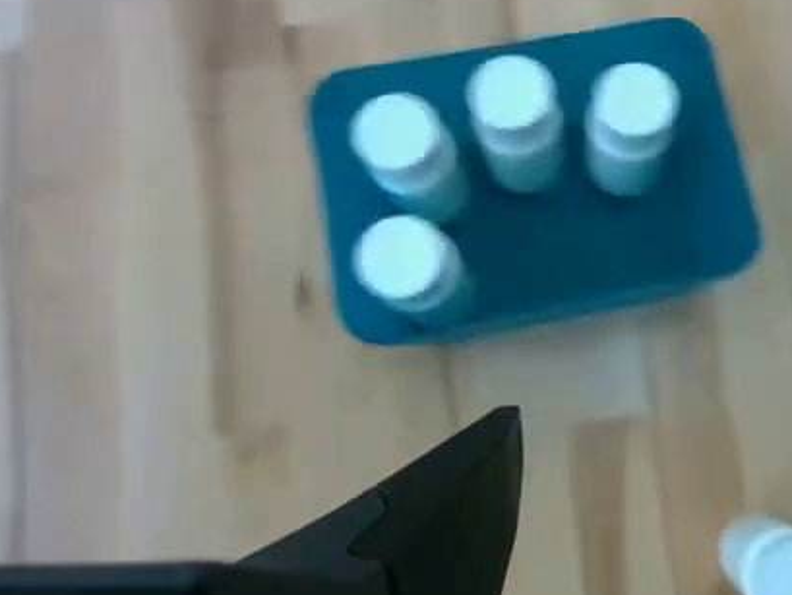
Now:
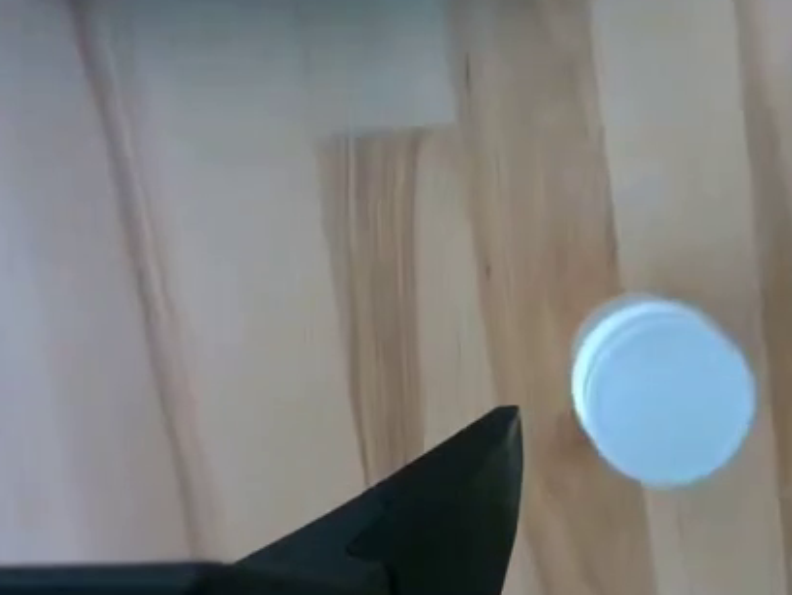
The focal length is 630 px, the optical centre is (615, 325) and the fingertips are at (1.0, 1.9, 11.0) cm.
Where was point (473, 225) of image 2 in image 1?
[657, 471]
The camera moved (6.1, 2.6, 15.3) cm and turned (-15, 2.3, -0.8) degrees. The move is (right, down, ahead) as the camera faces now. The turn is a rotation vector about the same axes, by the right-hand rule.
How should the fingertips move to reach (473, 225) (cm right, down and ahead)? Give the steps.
Same point in image 1: (657, 471)
Lens distortion: small
With the camera's turn undone = (657, 471) rotated by (15, -2.3, 0.8) degrees = (630, 304)
Shift in x = 630 - 473 = 157 px
Pixels from centre = 630 - 615 = 15 px
Depth = (focal length * move right - pixels from centre * move ahead) / shift = (630 * 6.1 - 15 * 15.3) / 157 = (3843 - 229.5) / 157 = 3613.5 / 157 = 23.0 cm
Right of the camera = (x - centre x) * depth / focal length = (473 - 615) * 23.0 / 630 = -5.2 cm
Down from the camera = (y - centre y) * depth / focal length = (225 - 325) * 23.0 / 630 = -3.7 cm
From the fingertips = (right, down, depth) - fingertips = (-5.2, -3.7, 23.0) - (1.0, 1.9, 11.0) = (-6.2, -5.6, 12.0) cm
Between the fingers? no
